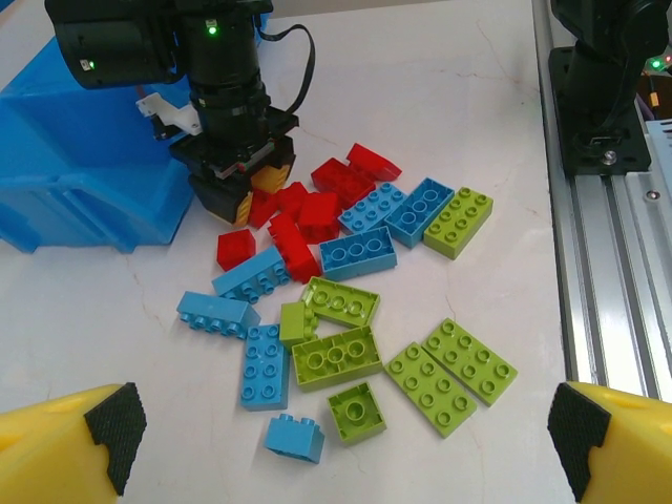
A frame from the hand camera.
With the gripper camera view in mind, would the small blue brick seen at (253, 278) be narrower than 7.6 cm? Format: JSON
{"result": true}
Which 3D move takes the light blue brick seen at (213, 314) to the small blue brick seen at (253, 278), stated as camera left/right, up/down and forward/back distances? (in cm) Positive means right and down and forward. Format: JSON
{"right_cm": 3, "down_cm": -3, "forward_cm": 2}
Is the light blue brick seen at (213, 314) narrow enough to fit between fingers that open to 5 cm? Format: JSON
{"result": true}
